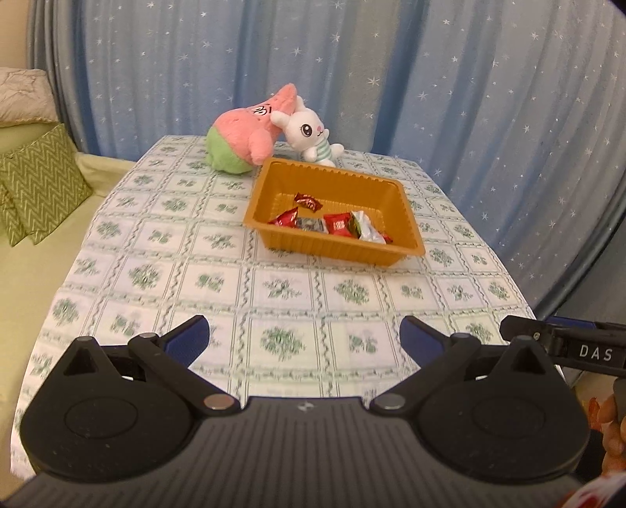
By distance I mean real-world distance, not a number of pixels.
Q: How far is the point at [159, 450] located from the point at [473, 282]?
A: 543 millimetres.
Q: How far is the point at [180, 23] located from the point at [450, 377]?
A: 1093 millimetres.
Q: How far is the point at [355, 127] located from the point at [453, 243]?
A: 458 millimetres.
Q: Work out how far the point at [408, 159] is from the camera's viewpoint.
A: 905 millimetres.
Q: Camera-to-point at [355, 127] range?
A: 803 millimetres.
